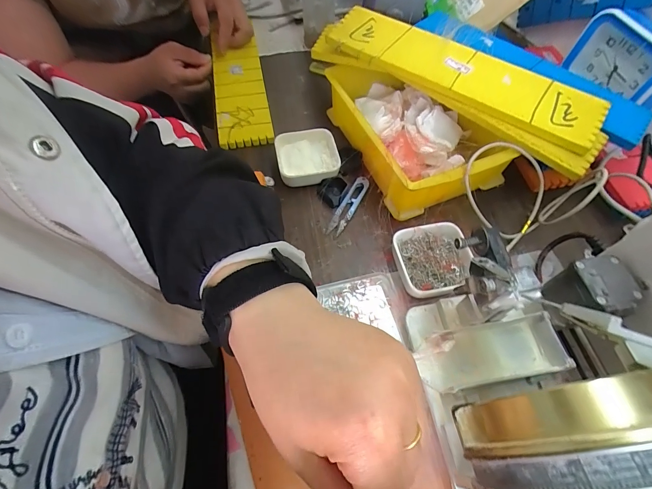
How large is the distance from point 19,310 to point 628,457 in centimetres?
29.8

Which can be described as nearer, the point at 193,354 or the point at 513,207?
the point at 193,354

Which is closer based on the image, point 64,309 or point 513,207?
point 64,309

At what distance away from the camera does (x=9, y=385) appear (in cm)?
17.1

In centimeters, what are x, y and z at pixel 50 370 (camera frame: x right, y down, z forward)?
(-16.0, 7.3, 19.1)

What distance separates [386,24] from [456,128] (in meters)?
0.174

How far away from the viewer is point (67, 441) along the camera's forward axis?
0.641 ft

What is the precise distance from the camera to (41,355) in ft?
0.617

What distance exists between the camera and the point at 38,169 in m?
0.181

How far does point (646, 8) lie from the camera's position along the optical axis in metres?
0.437

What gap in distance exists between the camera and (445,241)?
392 millimetres

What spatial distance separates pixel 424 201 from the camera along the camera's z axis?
420 millimetres

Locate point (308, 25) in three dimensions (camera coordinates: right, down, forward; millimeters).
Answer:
(-34, -415, 626)

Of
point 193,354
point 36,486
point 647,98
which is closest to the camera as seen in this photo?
point 36,486

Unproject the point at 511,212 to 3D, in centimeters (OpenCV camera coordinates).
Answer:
(24.5, -4.2, 43.5)

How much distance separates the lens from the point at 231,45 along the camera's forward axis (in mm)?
617

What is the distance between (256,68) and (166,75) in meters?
0.153

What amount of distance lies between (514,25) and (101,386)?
88.1 cm

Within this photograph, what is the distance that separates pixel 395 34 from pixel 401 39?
10 mm

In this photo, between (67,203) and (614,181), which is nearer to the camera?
(67,203)

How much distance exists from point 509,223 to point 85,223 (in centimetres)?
44.4

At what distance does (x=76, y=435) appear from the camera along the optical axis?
199 millimetres

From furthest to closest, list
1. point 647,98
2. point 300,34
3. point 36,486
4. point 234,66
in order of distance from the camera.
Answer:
point 300,34, point 234,66, point 647,98, point 36,486
